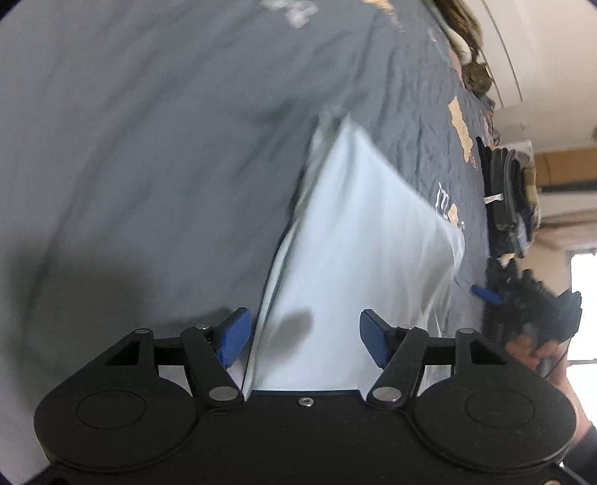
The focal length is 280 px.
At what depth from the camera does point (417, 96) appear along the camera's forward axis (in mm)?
427

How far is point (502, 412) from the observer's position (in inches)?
1.80

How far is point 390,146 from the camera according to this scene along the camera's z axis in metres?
0.319

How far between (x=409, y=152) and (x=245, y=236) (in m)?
0.292

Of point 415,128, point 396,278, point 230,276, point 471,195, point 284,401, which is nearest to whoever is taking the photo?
point 284,401

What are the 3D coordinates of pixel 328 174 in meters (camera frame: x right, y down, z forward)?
(0.015, -0.050, 0.188)

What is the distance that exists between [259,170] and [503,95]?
198.5 cm

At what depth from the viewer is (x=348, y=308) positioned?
21.0 centimetres

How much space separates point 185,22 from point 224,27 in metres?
0.033

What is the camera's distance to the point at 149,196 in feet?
0.421

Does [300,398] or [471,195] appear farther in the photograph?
[471,195]

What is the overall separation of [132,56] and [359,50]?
0.281 meters

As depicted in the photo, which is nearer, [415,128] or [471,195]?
[415,128]

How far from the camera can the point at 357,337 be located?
21.9 centimetres

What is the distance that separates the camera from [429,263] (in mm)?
300

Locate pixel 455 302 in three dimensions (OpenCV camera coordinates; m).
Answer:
(0.298, 0.109, 0.501)

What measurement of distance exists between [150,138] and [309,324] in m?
0.152

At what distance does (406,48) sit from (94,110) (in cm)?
56.5

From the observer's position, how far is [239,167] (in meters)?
0.170

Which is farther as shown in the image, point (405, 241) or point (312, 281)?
point (405, 241)

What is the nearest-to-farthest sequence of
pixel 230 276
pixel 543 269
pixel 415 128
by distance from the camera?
pixel 230 276
pixel 415 128
pixel 543 269

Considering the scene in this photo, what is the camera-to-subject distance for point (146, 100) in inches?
4.87

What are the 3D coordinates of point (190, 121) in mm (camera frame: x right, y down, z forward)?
(-68, -75, 145)
